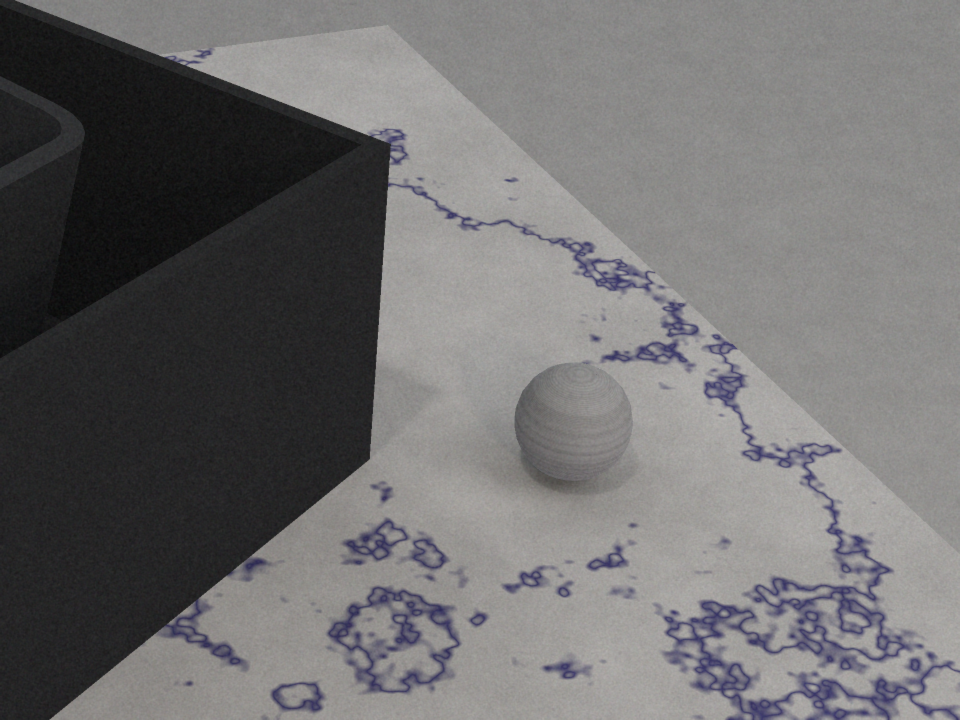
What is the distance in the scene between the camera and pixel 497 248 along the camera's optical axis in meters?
0.74

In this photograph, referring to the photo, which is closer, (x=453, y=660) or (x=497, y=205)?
(x=453, y=660)

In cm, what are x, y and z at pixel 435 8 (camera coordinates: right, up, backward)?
(-7.2, 57.2, -293.2)

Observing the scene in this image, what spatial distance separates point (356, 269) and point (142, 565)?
0.11 meters

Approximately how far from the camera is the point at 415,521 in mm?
586

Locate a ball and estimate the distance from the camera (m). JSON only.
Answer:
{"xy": [573, 421], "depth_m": 0.586}

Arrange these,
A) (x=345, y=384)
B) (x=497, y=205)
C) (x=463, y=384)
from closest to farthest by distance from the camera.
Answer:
1. (x=345, y=384)
2. (x=463, y=384)
3. (x=497, y=205)

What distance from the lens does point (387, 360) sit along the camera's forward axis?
2.171 ft

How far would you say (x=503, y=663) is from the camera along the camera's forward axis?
0.54 m

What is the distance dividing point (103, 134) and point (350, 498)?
148 millimetres

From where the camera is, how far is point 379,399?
64.1 cm

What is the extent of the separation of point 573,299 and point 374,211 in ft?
0.57

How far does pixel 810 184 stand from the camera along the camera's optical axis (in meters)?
2.53

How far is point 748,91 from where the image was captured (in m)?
2.77

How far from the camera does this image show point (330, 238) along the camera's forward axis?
0.54m

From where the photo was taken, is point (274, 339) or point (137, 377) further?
point (274, 339)

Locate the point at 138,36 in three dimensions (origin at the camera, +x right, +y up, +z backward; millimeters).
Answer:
(-520, 493, -2744)

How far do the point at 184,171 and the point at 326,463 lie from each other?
0.11 meters
